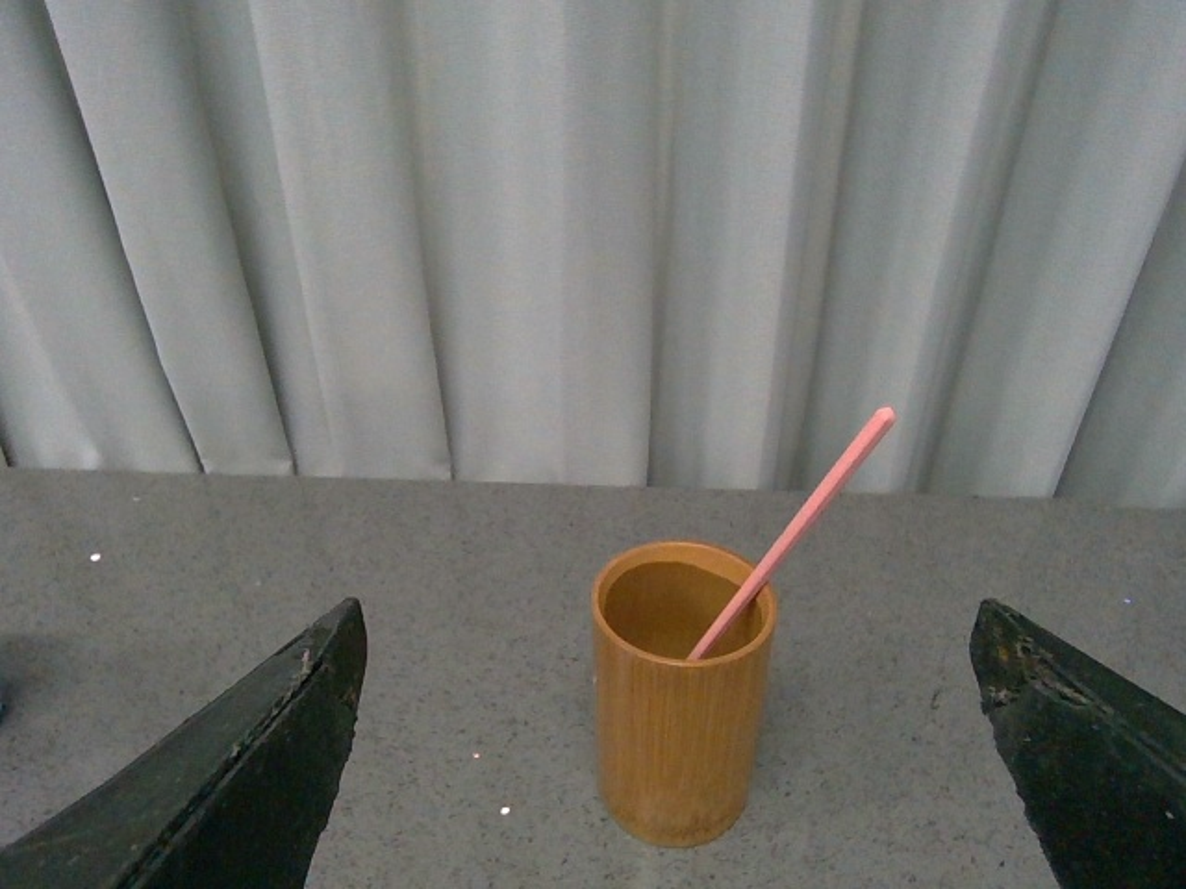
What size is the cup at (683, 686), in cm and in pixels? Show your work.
Actual span: about 15.0 cm
Edge pixels: (683, 541), (683, 845)
Span in pixels = 845 - 541 = 304 px
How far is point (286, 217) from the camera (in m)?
0.542
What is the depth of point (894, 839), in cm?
36.8
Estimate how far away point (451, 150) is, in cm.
53.0
